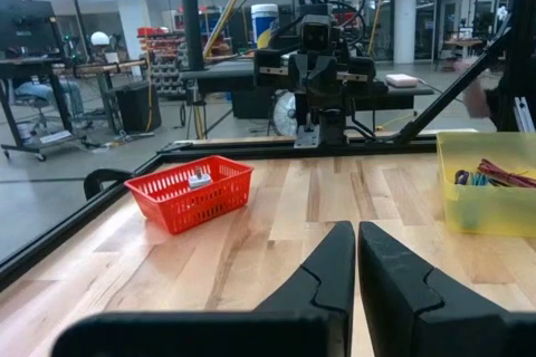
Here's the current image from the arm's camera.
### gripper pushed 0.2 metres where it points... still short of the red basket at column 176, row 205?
yes

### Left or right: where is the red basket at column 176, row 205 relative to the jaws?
Left, that's it.

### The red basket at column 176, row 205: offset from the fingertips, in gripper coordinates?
The gripper should go 0.197 metres left, 0.139 metres down and 0.321 metres forward.

